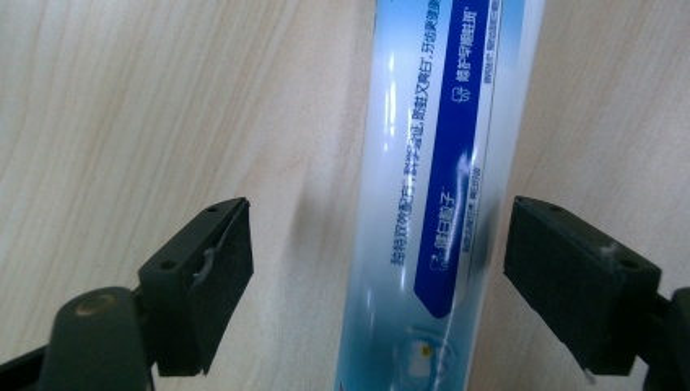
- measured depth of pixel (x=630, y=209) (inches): 5
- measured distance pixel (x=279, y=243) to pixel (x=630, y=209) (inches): 5
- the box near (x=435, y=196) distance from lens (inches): 4
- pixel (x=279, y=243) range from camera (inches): 5
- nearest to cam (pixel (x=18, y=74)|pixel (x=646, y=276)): pixel (x=646, y=276)
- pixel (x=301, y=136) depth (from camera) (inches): 5
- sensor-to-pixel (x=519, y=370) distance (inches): 5
